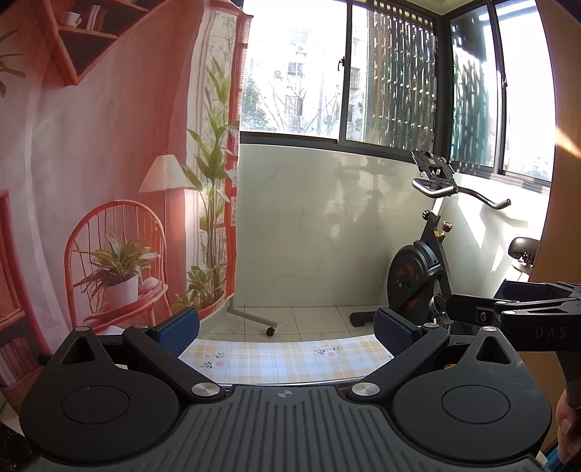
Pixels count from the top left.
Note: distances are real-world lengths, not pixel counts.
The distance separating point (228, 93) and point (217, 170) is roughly 36 cm.
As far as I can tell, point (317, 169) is 149 cm from the camera.
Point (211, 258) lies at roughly 121 cm from the camera.
